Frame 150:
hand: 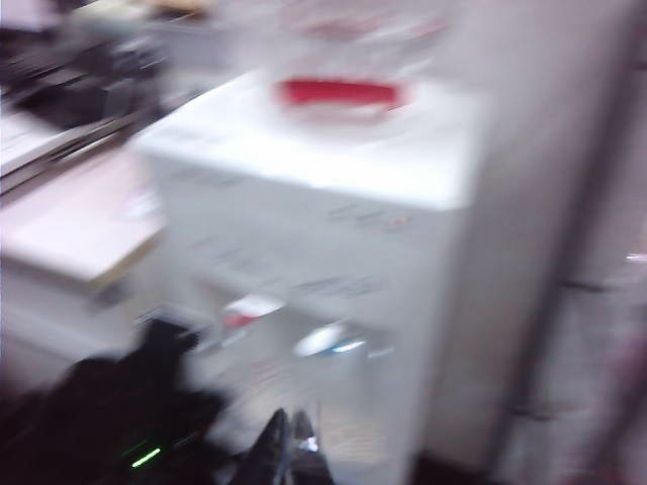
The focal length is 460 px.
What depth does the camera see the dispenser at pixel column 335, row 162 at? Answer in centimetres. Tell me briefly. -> It's roughly 39.3 centimetres from the lens.
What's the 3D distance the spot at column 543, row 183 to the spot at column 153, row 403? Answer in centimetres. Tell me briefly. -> approx 53.0 centimetres
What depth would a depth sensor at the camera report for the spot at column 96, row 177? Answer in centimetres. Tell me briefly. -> It's roughly 78.0 centimetres from the lens.
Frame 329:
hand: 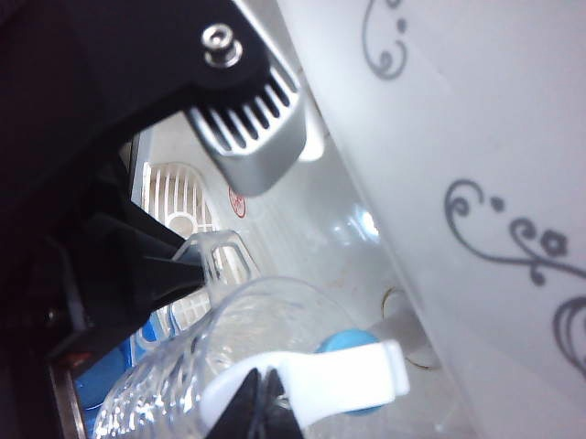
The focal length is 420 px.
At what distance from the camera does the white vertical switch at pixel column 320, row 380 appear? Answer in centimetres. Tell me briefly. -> Around 9.7 centimetres.
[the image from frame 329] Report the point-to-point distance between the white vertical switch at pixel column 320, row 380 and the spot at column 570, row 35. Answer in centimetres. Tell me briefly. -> I'd say 8.2 centimetres.
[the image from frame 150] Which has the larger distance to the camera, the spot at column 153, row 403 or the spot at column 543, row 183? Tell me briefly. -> The spot at column 543, row 183, it's more distant.
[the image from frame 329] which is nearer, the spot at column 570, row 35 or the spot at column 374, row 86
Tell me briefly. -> The spot at column 570, row 35 is nearer the lens.
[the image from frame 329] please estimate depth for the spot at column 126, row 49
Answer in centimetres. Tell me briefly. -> Depth: 7.7 centimetres.
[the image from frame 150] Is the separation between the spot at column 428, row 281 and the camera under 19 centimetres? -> No.
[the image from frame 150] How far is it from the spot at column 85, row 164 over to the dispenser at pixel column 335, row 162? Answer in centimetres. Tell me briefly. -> I get 61.1 centimetres.
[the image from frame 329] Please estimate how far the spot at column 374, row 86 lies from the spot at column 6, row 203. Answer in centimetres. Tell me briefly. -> Roughly 7.6 centimetres in a straight line.
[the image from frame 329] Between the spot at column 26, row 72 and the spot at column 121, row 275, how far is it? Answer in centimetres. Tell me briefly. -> They're about 5.7 centimetres apart.
